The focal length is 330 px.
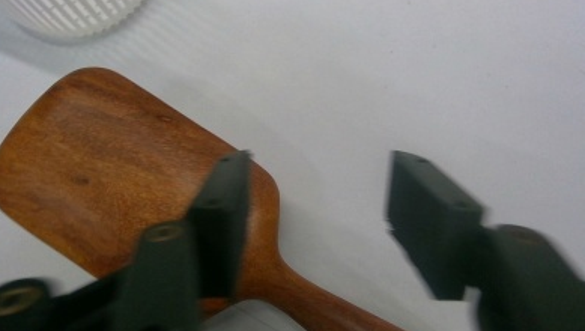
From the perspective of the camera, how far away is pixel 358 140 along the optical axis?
189 millimetres

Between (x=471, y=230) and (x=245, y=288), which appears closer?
(x=471, y=230)

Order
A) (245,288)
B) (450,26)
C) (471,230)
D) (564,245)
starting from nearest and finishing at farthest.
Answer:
(471,230), (245,288), (564,245), (450,26)

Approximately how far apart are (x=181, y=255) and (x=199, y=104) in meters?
0.15

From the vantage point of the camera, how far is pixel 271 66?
0.21 metres

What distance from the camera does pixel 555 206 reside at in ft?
0.56

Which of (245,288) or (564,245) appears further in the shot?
(564,245)

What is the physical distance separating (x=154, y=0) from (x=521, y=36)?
241 mm

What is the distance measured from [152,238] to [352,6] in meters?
0.20

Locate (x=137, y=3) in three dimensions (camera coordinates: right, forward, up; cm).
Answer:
(-10.4, 21.6, 10.9)

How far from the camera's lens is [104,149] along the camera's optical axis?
144mm

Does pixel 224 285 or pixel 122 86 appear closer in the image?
pixel 224 285

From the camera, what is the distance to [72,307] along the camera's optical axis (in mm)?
62

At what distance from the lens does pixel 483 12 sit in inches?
8.04

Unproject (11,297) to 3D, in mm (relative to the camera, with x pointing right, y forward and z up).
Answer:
(-49, 56, -23)

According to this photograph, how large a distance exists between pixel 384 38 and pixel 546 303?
0.18 m

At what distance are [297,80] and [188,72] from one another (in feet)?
0.23

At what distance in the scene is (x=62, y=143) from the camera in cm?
14.3

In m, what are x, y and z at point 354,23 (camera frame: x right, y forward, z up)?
(0.040, 0.209, 0.091)

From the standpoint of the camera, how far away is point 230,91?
8.01 inches

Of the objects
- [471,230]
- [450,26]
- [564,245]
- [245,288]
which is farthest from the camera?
[450,26]

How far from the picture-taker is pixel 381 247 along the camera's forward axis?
0.17 meters

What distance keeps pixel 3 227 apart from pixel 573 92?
0.34 m
